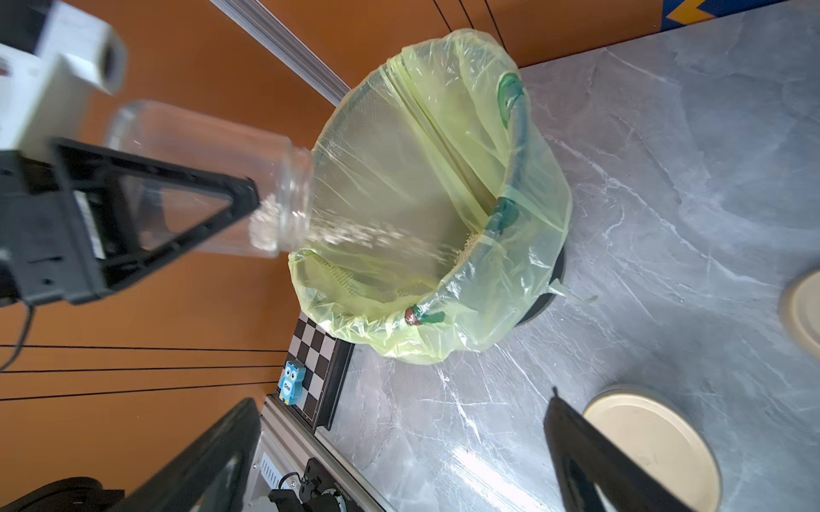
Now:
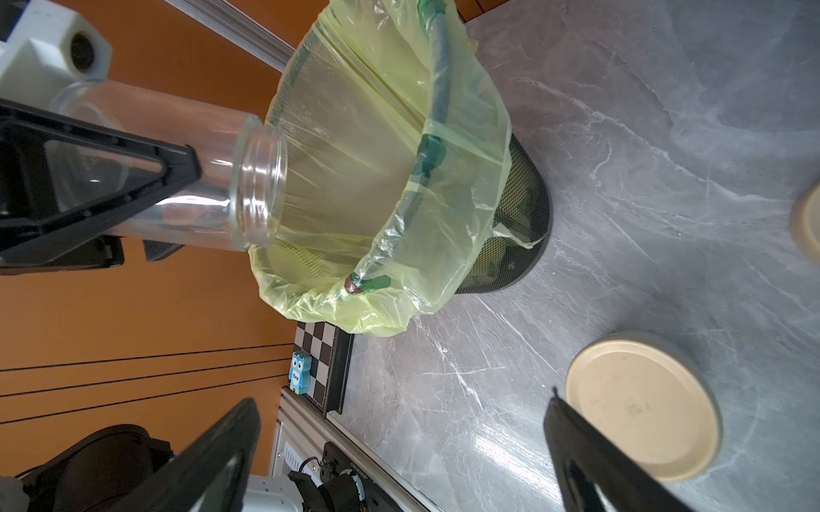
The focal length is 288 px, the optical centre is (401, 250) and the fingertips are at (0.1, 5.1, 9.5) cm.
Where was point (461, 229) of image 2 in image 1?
[516, 281]
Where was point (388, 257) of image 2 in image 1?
[455, 298]
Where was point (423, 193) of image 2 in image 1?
[494, 247]
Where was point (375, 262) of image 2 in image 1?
[441, 300]
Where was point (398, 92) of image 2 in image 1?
[445, 136]
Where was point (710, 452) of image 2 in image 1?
[711, 507]
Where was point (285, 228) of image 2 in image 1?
[323, 244]
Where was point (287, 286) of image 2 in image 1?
[332, 305]
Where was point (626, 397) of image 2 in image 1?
[636, 448]
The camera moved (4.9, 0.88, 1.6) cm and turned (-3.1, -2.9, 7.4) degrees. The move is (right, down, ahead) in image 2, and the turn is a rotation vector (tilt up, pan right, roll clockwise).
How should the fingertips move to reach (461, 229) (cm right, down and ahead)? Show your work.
Match in image 1: (516, 281)
Lens distortion: small
Corrected for the turn = (516, 281) rotated by (3.1, 2.9, -7.4) degrees = (535, 250)
Parallax in x = 535 - 461 = 74 px
Pixels from centre = 535 - 401 = 134 px
Depth = (focal length · move right - pixels from centre · move ahead) / parallax = (288 · 4.9 - 134 · 1.6) / 74 = (1411.2 - 214.4) / 74 = 1196.8 / 74 = 16.2 cm
Right of the camera = (x - centre x) · depth / focal length = (461 - 401) · 16.2 / 288 = 3.4 cm
Down from the camera = (y - centre y) · depth / focal length = (229 - 250) · 16.2 / 288 = -1.2 cm
Offset = (right, down, depth) - fingertips = (3.4, -1.2, 16.2) - (0.1, 5.1, 9.5) = (3.3, -6.3, 6.7) cm
Between the fingers? no
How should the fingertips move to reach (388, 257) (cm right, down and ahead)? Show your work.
Match in image 1: (455, 298)
Lens distortion: small
Corrected for the turn = (455, 298) rotated by (3.1, 2.9, -7.4) degrees = (475, 274)
Parallax in x = 475 - 388 = 87 px
Pixels from centre = 475 - 401 = 74 px
Depth = (focal length · move right - pixels from centre · move ahead) / parallax = (288 · 4.9 - 74 · 1.6) / 87 = (1411.2 - 118.4) / 87 = 1292.8 / 87 = 14.9 cm
Right of the camera = (x - centre x) · depth / focal length = (388 - 401) · 14.9 / 288 = -0.7 cm
Down from the camera = (y - centre y) · depth / focal length = (257 - 250) · 14.9 / 288 = 0.4 cm
Offset = (right, down, depth) - fingertips = (-0.7, 0.4, 14.9) - (0.1, 5.1, 9.5) = (-0.8, -4.7, 5.4) cm
Between the fingers? no
